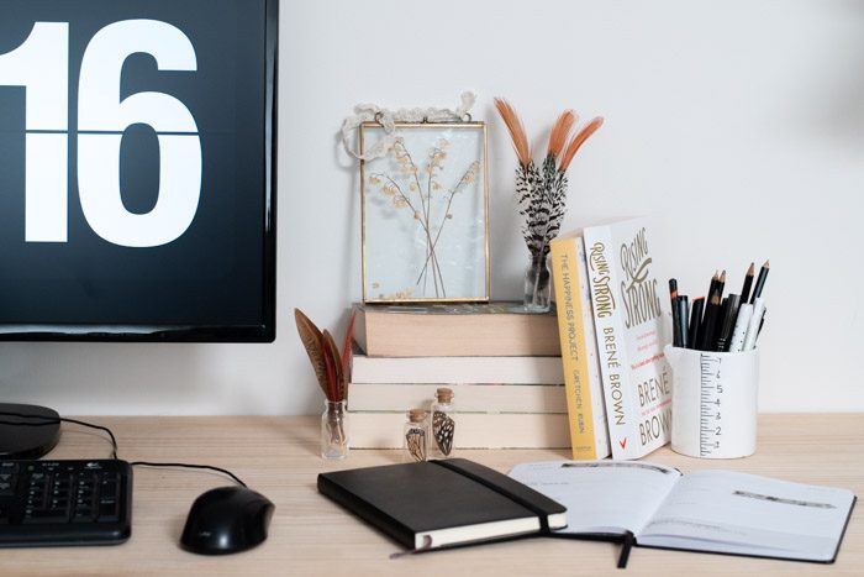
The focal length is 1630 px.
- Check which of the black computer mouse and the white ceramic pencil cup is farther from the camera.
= white ceramic pencil cup
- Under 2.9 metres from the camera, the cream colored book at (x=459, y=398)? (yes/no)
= yes
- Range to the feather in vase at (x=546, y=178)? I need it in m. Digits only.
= 1.61
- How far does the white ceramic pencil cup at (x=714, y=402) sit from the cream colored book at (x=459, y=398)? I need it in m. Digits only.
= 0.24
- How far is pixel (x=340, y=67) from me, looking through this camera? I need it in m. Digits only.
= 1.67
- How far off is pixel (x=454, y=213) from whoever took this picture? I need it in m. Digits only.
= 1.67
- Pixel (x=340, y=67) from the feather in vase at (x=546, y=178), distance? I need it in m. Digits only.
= 0.25
